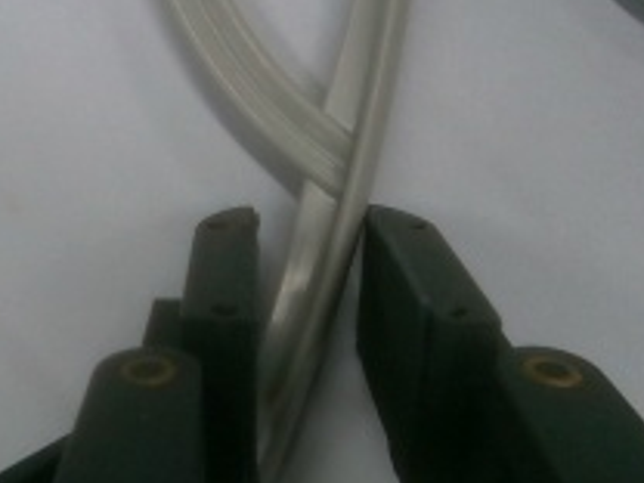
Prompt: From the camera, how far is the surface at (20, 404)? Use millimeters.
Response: I'd estimate 108 mm.

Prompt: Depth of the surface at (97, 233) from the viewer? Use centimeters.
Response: 11.0 cm or so.

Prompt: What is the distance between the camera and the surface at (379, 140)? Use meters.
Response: 0.111 m, roughly.

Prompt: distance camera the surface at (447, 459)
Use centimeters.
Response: Approximately 7.5 cm.

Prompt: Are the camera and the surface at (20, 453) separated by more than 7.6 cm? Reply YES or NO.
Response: YES

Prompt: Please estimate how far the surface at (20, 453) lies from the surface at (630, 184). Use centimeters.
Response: Approximately 11.0 cm.

